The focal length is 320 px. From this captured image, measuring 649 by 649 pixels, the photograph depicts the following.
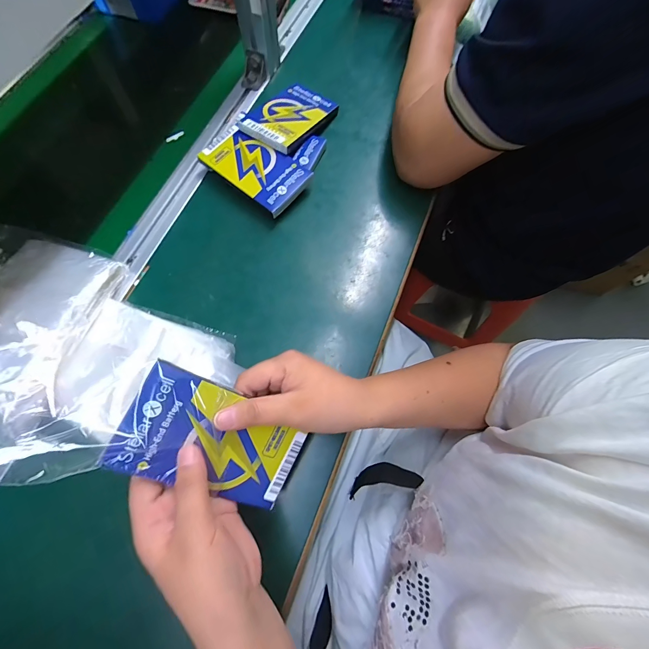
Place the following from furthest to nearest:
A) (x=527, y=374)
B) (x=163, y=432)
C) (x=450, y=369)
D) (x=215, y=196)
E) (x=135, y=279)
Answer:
1. (x=215, y=196)
2. (x=135, y=279)
3. (x=450, y=369)
4. (x=527, y=374)
5. (x=163, y=432)

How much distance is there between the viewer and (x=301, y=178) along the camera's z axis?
40.4 centimetres

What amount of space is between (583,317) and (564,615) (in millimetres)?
1309

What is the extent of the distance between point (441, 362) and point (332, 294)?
5.74 inches

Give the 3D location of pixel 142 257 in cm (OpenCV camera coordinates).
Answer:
(-22.6, -8.4, 39.6)

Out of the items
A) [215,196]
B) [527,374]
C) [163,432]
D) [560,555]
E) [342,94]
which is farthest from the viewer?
[342,94]

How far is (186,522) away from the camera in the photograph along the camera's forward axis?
0.661 feet

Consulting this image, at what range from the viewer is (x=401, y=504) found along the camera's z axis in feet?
1.08

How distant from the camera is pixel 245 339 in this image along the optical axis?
1.187 ft

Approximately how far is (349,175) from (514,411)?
353mm

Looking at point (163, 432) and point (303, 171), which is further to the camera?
point (303, 171)

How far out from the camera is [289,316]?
374mm

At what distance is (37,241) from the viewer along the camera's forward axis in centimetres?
37.3

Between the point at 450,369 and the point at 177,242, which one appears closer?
the point at 450,369

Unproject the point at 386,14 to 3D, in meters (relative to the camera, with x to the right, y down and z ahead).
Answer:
(0.108, -0.545, 0.558)

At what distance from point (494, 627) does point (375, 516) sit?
0.17m

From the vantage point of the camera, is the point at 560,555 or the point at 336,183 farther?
the point at 336,183

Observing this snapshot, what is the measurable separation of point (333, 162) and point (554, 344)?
1.149 ft

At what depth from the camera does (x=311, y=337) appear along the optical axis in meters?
0.37

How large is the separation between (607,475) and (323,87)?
574 mm

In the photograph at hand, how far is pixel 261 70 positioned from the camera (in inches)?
18.94

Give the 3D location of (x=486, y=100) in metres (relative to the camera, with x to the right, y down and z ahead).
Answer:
(0.155, -0.214, 0.303)

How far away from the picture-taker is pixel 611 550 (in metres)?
0.15
